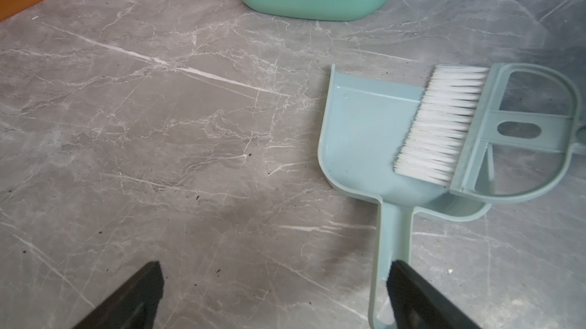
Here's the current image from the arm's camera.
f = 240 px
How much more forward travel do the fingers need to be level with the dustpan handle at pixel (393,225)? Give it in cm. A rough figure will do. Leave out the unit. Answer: 6
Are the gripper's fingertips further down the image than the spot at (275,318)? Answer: no
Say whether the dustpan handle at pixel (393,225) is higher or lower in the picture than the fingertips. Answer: higher
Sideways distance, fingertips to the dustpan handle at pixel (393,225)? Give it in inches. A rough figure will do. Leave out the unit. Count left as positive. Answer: -3
